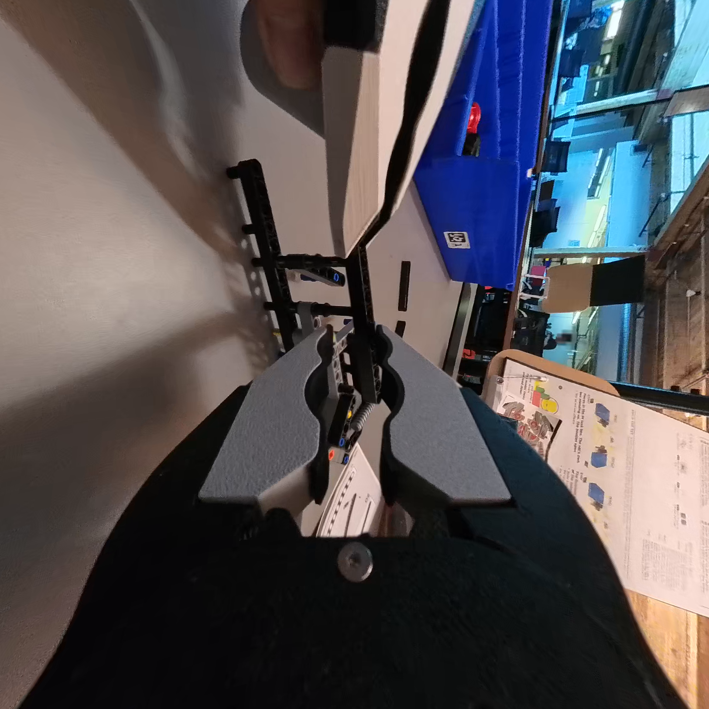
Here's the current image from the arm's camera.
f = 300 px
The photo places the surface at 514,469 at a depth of 6.9 cm.
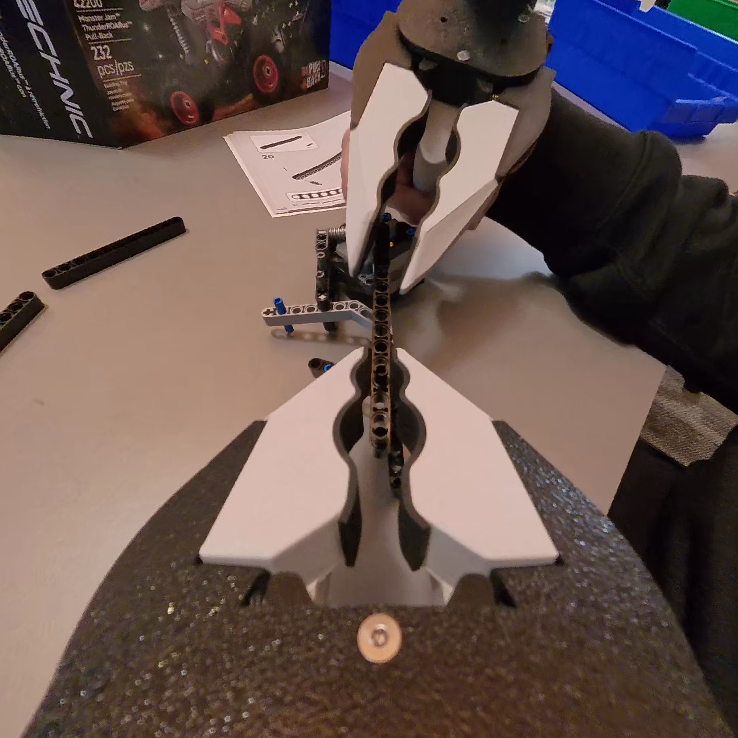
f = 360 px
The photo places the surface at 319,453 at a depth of 8.5 cm.
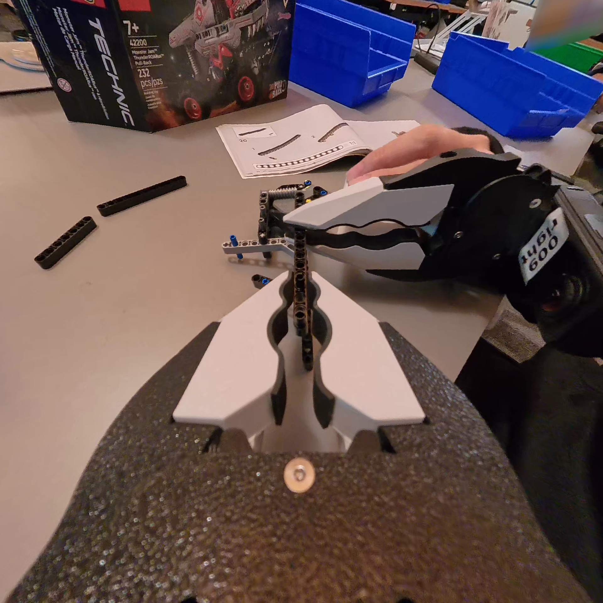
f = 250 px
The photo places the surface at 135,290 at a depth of 19.1 cm.
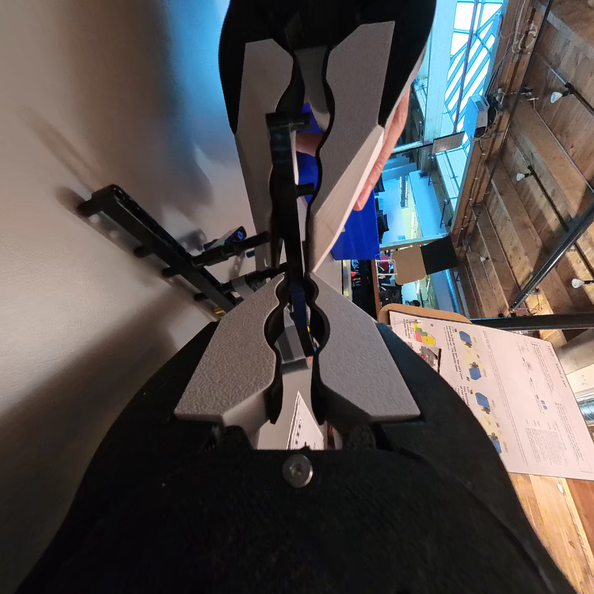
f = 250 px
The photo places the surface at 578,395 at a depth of 296.0 cm.
